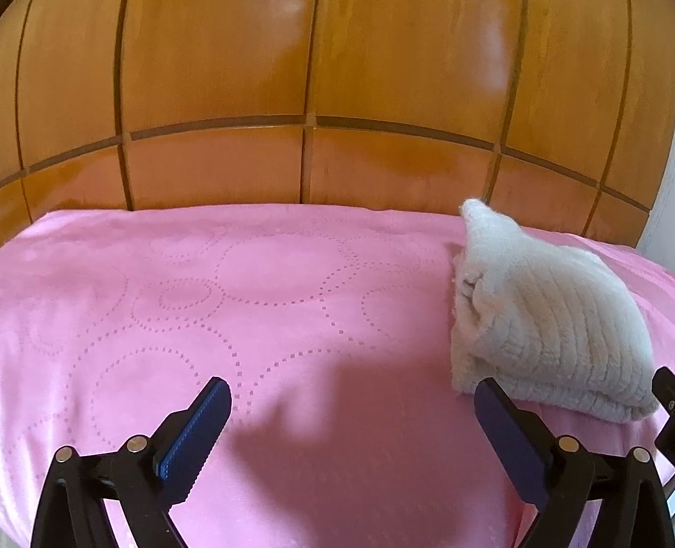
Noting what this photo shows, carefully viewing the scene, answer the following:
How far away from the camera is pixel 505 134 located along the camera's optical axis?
46.8 centimetres

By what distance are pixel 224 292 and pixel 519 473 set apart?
0.288 m

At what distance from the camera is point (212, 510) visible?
12.4cm

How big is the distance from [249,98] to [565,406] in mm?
565

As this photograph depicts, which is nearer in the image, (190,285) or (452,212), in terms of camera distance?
(190,285)

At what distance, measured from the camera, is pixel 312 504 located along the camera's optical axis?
5.37 inches

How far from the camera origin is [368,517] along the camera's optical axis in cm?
13.0

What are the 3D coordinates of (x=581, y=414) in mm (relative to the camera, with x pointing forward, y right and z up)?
(184, 221, -123)

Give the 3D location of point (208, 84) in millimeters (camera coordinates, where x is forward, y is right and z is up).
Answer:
(388, -211, 311)

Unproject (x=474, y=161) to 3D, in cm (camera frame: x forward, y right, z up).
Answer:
(50.1, 25.4, 21.8)

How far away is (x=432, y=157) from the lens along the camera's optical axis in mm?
496

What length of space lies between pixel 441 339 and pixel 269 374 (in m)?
0.153

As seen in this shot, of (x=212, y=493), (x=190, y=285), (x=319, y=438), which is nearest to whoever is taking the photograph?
(x=212, y=493)

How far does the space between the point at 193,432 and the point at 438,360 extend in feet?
0.684

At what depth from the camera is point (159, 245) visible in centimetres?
37.5

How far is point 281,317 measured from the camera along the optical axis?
268mm

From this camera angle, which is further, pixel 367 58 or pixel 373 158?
pixel 373 158

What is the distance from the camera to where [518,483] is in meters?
0.060

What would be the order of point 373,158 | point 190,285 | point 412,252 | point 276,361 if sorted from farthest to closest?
point 373,158 → point 412,252 → point 190,285 → point 276,361

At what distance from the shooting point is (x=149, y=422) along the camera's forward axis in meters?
0.164

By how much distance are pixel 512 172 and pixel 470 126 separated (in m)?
0.137

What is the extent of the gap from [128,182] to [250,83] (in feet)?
0.985

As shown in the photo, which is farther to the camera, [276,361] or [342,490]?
[276,361]
